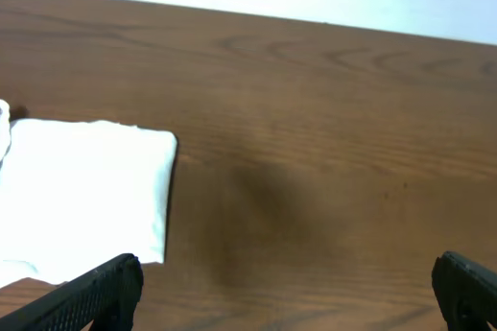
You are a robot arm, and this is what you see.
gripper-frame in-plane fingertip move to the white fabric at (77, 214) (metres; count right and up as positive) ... -0.224, -0.124
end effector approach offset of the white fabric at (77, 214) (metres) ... 0.196
